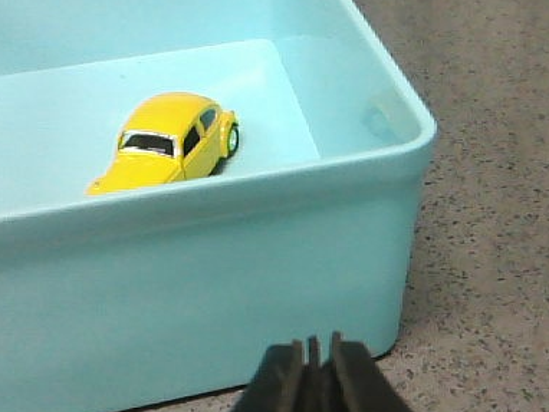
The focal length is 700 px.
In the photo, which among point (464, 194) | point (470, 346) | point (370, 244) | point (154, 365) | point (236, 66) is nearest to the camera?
point (370, 244)

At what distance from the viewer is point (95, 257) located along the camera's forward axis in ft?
0.70

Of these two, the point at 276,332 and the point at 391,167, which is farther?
the point at 276,332

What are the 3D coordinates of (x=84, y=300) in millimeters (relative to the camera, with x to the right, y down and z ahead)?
(-59, 30, 223)

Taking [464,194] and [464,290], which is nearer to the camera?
[464,290]

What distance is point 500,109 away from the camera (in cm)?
41.6

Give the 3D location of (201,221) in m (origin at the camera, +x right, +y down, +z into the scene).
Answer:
(-0.021, 0.005, 0.210)

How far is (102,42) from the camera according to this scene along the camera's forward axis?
496 millimetres

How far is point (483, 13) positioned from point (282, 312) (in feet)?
1.22

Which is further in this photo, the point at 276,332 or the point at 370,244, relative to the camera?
the point at 276,332

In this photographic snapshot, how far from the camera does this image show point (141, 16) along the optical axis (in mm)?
490

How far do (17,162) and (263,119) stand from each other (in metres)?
0.14

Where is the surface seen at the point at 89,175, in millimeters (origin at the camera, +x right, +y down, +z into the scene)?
(-101, -16, 394)

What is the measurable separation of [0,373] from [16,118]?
9.79 inches

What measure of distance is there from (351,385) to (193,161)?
0.26 metres

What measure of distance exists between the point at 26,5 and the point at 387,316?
0.34 meters

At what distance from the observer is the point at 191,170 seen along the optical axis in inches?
13.86

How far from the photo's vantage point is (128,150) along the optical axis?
35.1 cm

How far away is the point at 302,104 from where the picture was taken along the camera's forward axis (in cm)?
42.5

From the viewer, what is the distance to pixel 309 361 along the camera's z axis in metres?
0.13

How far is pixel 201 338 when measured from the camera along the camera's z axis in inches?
9.64

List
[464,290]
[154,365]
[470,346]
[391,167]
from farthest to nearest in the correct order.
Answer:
[464,290] > [470,346] > [154,365] > [391,167]

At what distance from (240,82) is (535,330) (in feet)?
0.86
